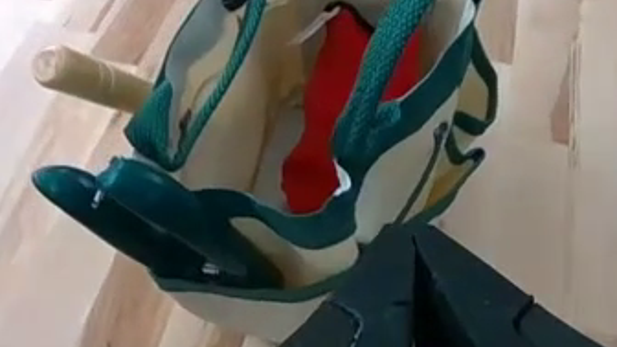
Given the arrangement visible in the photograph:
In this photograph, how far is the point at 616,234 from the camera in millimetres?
366

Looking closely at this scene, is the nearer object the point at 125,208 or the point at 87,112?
the point at 125,208

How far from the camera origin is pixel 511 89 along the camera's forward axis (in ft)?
1.395

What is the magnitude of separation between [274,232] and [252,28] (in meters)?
0.098

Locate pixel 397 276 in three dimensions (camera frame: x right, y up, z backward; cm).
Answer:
(1.3, -1.4, -8.3)

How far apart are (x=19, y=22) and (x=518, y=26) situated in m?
0.382

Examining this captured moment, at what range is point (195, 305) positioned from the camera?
0.872 feet

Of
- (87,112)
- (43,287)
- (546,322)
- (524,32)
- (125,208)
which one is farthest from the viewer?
(524,32)

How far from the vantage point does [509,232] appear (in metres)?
0.367

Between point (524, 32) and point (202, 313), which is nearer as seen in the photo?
point (202, 313)

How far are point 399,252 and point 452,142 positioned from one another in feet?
0.615

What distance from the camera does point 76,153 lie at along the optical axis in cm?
39.8

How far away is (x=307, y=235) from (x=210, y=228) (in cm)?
3.6

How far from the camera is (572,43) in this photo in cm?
44.9

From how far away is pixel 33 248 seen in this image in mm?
364

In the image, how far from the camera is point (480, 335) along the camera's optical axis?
0.066m

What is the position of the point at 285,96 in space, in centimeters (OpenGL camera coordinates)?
(-1.4, 4.8, -37.2)

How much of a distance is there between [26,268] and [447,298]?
33.8 cm

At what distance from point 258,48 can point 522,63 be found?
0.757ft

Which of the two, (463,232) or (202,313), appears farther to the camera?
(463,232)

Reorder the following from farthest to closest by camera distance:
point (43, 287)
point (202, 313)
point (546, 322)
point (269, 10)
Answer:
point (43, 287)
point (269, 10)
point (202, 313)
point (546, 322)

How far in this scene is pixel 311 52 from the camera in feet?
1.136

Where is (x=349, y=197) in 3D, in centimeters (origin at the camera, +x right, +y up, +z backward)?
(1.5, -0.9, -21.6)
